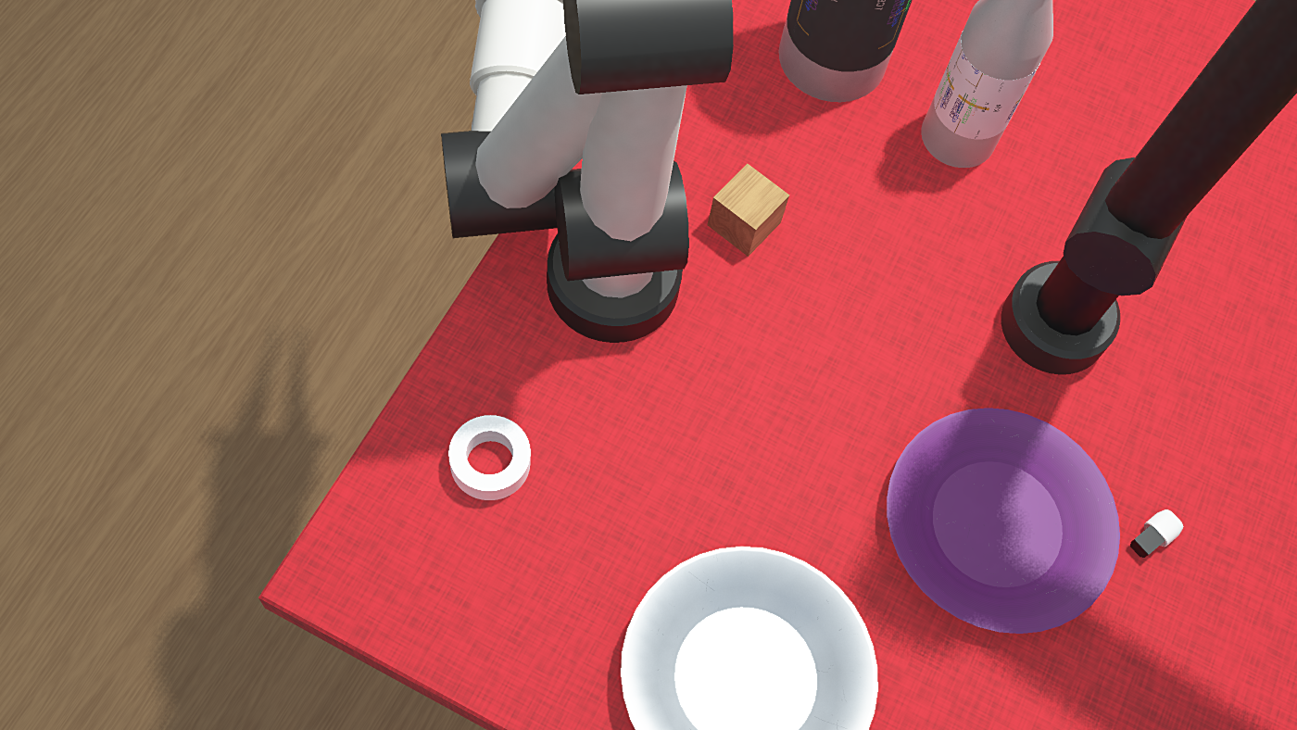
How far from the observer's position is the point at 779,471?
1.007 meters

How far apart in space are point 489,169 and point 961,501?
1.304 feet

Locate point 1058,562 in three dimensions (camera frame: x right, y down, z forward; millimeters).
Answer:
(282, 136, 989)

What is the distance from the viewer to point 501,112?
1.008m

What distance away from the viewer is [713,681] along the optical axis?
937 millimetres

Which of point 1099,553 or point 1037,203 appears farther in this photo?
point 1037,203

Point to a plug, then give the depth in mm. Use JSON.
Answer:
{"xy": [1157, 533], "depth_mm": 995}

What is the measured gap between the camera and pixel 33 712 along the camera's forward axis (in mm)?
1576

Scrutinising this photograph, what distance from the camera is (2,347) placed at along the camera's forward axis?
175.3 cm

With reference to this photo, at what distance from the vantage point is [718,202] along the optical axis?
41.34 inches

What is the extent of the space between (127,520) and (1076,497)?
113.1 centimetres

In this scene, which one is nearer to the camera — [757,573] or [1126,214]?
[1126,214]

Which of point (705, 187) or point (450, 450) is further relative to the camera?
point (705, 187)

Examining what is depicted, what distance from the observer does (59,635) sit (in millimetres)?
1613

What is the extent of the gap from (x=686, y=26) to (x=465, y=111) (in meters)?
1.246

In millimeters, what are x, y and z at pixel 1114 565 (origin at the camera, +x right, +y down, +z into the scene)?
(317, 136, 978)

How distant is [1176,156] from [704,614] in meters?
0.411

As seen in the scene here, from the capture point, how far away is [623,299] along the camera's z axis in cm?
101.5
